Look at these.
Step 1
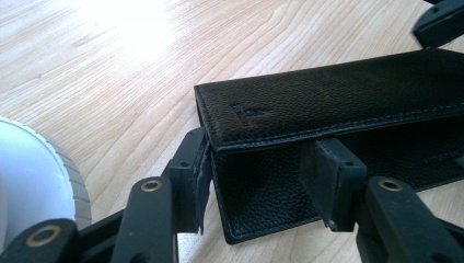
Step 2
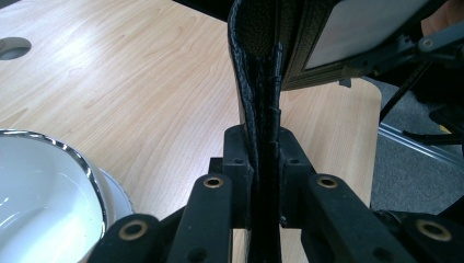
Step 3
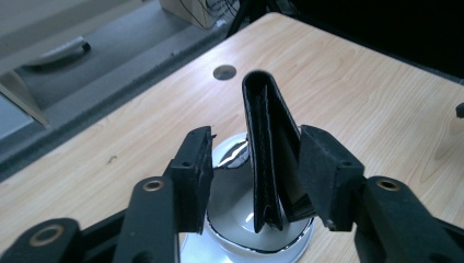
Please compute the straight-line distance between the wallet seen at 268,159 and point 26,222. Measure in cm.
39.3 centimeters.
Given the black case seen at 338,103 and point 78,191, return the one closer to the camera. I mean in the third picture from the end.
The black case seen at 338,103.
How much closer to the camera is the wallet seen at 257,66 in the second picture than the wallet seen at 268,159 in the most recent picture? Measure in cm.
5.9 centimeters.
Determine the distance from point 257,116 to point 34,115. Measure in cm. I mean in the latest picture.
149.0 centimeters.
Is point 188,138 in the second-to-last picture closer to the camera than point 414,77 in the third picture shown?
Yes.
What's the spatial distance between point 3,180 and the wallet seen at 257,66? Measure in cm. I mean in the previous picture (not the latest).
19.9 centimeters.
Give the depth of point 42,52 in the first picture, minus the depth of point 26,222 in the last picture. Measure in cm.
-16.0 centimeters.
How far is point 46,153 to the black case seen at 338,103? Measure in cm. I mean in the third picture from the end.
15.4 centimeters.
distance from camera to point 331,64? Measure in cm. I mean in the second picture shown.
15.0 centimeters.
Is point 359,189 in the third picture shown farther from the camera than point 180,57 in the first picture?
No.
